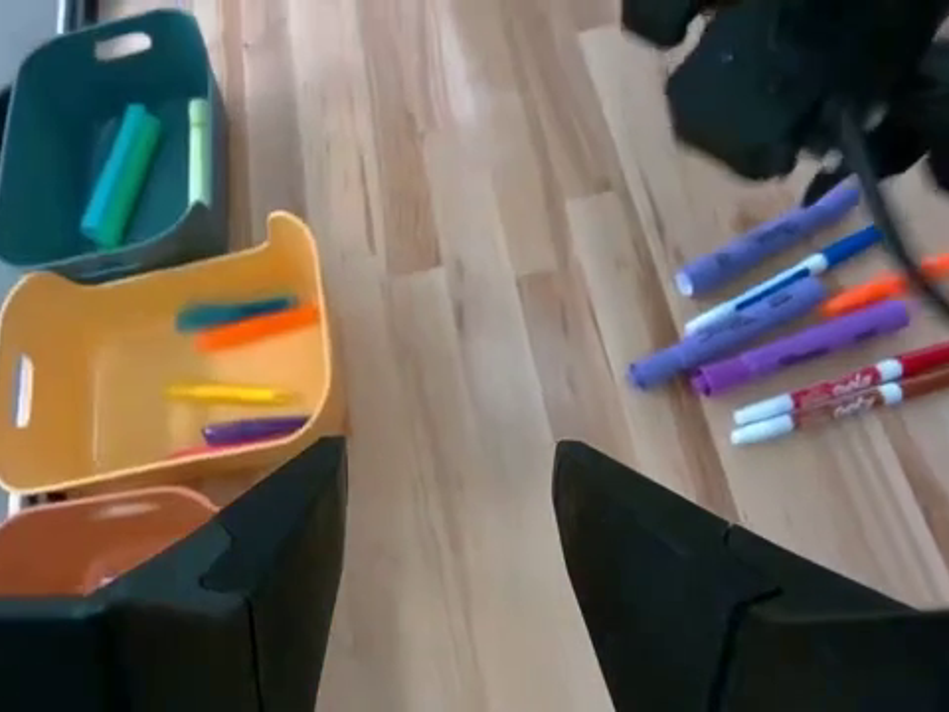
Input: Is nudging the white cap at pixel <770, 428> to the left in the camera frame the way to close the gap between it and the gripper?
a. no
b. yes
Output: b
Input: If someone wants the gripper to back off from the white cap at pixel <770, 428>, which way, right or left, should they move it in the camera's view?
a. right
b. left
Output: b
